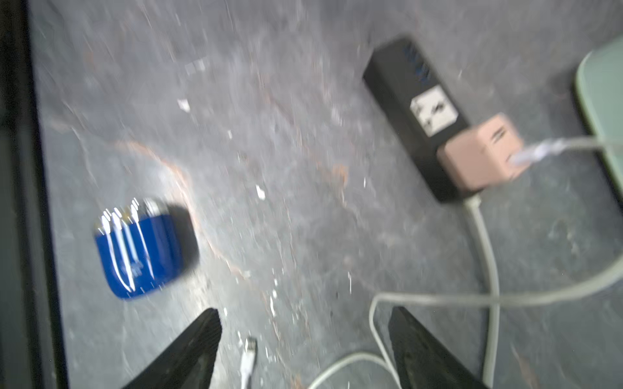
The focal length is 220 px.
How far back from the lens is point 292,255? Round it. 20 centimetres
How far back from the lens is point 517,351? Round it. 20 centimetres
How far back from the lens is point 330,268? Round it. 20 centimetres
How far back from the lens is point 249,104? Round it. 23 centimetres
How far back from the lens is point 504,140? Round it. 15 centimetres
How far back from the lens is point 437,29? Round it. 26 centimetres
